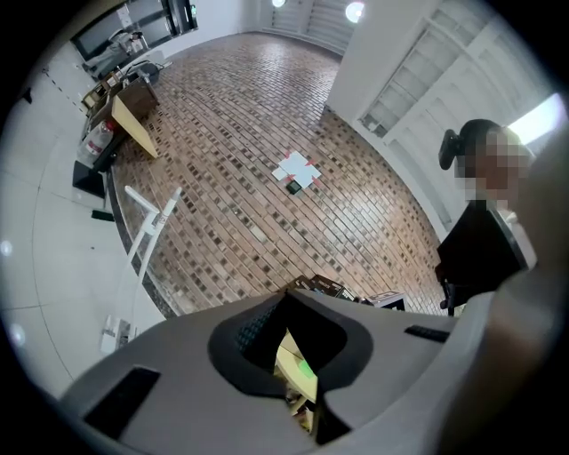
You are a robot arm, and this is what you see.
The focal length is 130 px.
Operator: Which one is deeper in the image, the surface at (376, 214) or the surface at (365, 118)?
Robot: surface at (365, 118)
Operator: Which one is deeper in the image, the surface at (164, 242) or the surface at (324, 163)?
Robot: surface at (324, 163)
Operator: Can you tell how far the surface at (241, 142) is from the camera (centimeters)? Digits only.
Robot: 100.2
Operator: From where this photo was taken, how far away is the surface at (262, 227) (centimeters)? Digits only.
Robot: 90.0
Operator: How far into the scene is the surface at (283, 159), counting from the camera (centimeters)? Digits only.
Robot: 101.0
